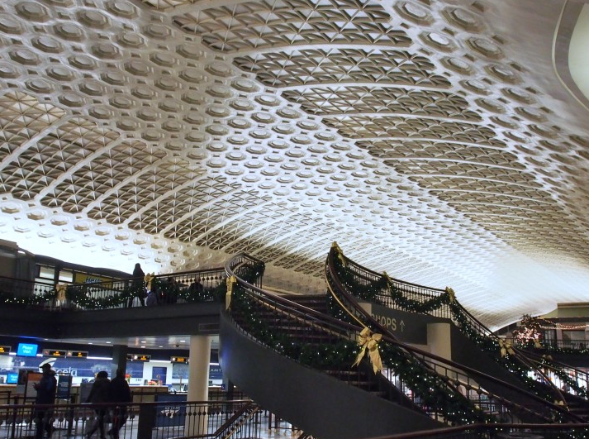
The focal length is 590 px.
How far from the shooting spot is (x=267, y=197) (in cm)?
3670

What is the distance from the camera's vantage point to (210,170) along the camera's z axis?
32551mm

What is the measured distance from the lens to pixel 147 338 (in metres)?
21.7

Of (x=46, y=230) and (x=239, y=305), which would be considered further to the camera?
(x=46, y=230)

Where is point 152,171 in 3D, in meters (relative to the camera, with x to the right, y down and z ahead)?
(-7.87, -2.64, 32.61)

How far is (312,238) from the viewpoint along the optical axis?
44.8 meters

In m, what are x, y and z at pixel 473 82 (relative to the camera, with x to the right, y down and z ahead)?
(5.71, -4.36, 18.89)

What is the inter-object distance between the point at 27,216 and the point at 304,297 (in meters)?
22.4

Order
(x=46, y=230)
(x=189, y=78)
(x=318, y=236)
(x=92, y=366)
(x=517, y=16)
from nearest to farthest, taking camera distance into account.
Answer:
(x=517, y=16) → (x=189, y=78) → (x=92, y=366) → (x=46, y=230) → (x=318, y=236)

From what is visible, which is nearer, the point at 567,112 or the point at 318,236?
the point at 567,112

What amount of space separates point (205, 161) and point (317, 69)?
428 inches

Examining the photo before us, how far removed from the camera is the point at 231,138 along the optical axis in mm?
28629

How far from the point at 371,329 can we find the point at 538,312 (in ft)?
204

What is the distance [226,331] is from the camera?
529 inches

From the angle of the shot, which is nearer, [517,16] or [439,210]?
[517,16]

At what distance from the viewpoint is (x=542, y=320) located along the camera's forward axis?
38.2 metres

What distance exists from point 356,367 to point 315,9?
12203mm

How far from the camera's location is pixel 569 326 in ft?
138

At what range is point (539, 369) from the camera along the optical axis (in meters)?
17.2

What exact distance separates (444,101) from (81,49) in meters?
13.4

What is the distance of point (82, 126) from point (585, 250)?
102 ft

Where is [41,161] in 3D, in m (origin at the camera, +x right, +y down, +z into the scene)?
(-12.89, -2.94, 30.04)

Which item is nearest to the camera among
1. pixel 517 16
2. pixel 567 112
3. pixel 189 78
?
pixel 517 16
